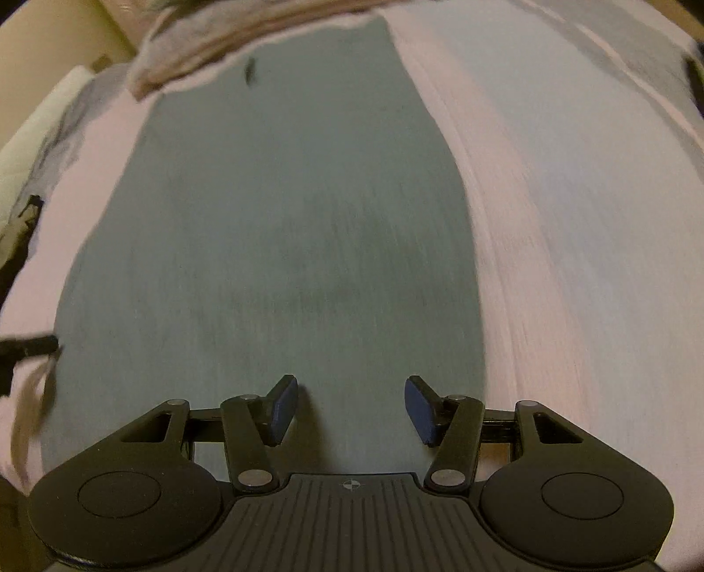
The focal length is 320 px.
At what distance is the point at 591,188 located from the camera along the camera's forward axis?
0.16 m

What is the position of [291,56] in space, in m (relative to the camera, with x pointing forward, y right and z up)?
(0.320, -0.069, 0.317)

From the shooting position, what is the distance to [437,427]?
9.2cm

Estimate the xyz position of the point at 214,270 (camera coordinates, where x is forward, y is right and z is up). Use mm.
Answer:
(209, -89, 24)

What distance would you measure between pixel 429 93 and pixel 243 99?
205 millimetres

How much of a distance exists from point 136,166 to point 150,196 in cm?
9.8

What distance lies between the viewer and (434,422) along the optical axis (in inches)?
3.67

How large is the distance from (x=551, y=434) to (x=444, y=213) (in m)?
0.14

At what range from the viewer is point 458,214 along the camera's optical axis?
0.578ft

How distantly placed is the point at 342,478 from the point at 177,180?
0.31 m

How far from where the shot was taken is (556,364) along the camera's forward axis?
0.13 metres

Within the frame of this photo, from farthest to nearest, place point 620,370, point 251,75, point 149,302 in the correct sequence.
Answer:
point 251,75, point 149,302, point 620,370

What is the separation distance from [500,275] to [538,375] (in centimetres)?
5.6

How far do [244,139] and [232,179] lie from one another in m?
0.05

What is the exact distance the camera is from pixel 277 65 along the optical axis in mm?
317

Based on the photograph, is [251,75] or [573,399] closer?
[573,399]

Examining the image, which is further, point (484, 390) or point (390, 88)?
point (390, 88)

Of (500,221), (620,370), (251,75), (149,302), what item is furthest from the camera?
(251,75)

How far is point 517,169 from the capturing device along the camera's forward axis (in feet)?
0.58

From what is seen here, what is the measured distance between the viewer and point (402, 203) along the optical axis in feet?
0.62

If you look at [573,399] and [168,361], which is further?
[168,361]

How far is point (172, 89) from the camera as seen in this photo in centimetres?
40.3

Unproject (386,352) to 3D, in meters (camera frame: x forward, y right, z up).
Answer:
(0.158, 0.020, -0.023)
